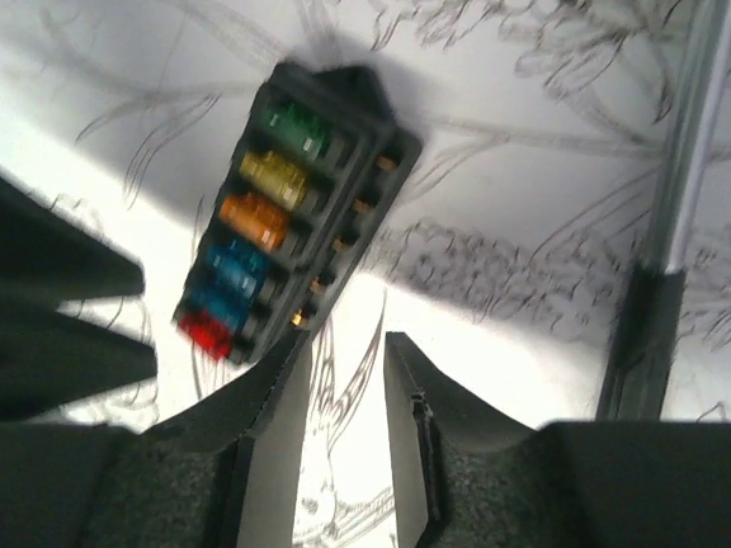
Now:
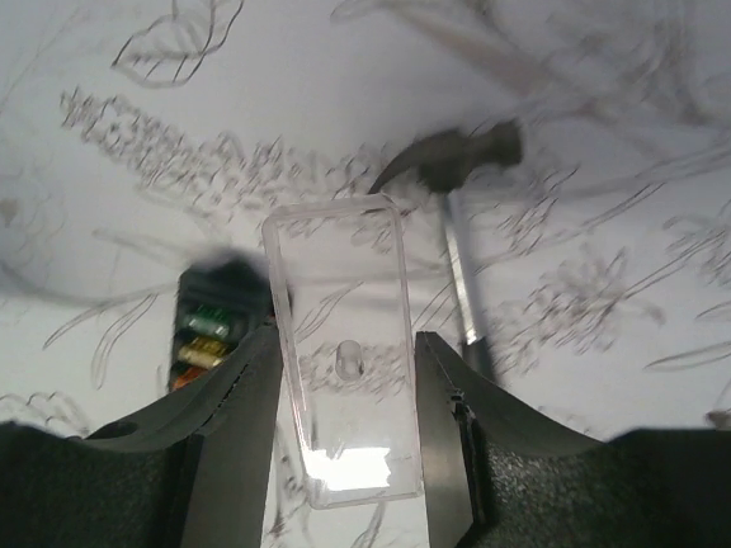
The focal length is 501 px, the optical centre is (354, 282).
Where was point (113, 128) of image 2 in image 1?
out of view
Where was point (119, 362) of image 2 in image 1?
[157, 180]
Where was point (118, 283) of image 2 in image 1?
[174, 70]
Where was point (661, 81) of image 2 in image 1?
out of view
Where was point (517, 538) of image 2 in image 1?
on the gripper
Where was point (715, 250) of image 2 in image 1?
out of view
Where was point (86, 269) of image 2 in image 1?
[140, 42]
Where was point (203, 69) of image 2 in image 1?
out of view
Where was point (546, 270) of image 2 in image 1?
out of view
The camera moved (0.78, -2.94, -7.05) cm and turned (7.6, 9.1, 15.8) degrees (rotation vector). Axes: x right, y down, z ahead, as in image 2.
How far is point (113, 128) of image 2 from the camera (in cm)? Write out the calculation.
Same point in image 1: out of view, so can't triangulate
Depth ≈ 22.0 cm
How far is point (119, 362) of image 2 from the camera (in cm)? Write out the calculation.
Same point in image 1: (157, 180)
Lens distortion: small
Without the rotation = (157, 180) rotated by (-7.6, -9.1, -15.8) degrees = (49, 314)
Parallax in x = 49 - 119 = -70 px
Pixels from centre = 49 - 354 = -305 px
Depth = (focal length * move right - pixels from centre * move ahead) / parallax = (501 * 0.78 - (-305) * (-7.05)) / (-70) = (390.78 - 2150.25) / (-70) = -1759.47 / (-70) = 25.1 cm
